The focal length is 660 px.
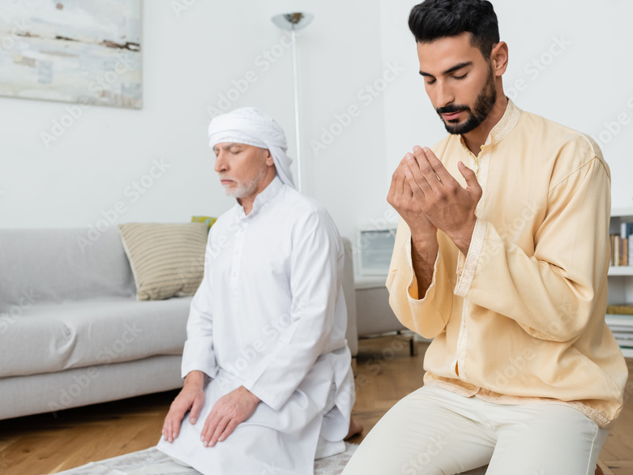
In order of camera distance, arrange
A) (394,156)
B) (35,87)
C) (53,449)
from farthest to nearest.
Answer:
(394,156) > (35,87) > (53,449)

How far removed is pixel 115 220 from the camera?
3.81 m

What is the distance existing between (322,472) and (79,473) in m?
0.77

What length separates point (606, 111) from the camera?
4336 mm

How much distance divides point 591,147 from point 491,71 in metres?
0.24

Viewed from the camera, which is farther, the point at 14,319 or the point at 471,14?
the point at 14,319

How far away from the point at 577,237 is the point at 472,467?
0.48 m

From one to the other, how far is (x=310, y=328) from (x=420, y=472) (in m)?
0.93

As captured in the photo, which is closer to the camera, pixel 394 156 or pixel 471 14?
pixel 471 14

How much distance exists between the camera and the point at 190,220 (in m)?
4.18

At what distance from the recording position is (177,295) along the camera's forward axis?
324cm

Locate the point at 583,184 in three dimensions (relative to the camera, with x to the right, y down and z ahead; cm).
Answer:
(49, -10, 121)

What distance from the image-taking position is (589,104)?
4.40 meters

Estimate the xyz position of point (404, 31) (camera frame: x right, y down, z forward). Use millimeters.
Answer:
(711, -1676, 5361)

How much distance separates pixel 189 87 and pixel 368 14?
195cm

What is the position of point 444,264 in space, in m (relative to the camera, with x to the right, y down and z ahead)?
(0.26, 0.06, 1.37)

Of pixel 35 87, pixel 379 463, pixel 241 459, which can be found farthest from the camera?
pixel 35 87

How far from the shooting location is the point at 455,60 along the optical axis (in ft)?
4.13

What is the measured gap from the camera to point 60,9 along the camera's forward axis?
143 inches

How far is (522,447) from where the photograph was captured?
113cm

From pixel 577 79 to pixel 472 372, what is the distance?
374cm

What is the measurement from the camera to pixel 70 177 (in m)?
3.65

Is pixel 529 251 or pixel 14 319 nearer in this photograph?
pixel 529 251
